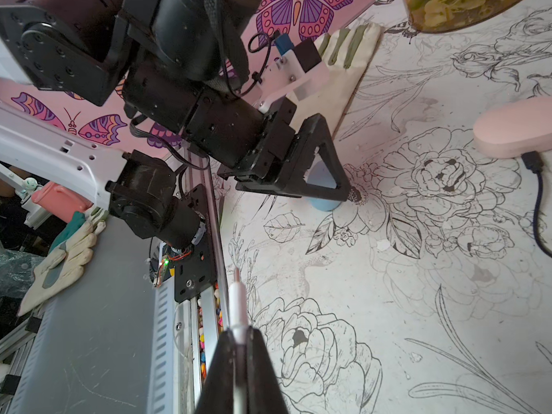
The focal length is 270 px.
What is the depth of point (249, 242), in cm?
36.5
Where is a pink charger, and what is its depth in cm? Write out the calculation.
Location: (533, 124)
Edge pixels: (520, 100), (531, 151)
Apparent size = √((531 − 520)² + (151 − 100)²) = 52 px
Actual size ≈ 4.2 cm
Distance = focal length × actual size / apparent size = 270 × 4.2 / 52 = 21.8 cm
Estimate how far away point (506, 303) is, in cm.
18.6
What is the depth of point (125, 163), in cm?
34.9
